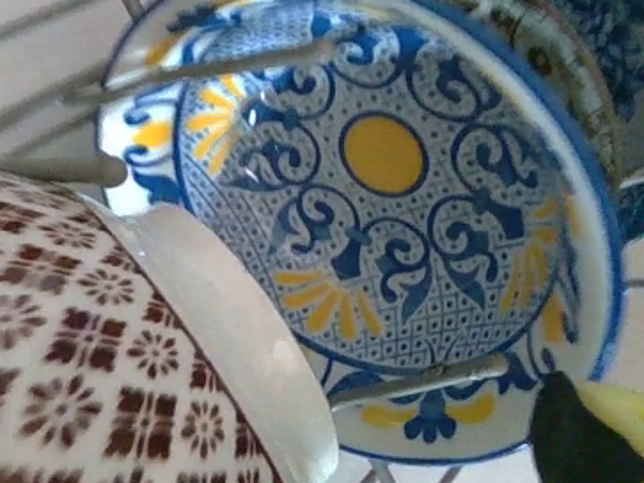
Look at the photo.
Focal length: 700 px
From the end effector fingertips to the blue-and-yellow patterned bowl seen at (375, 194) it is 4 in.
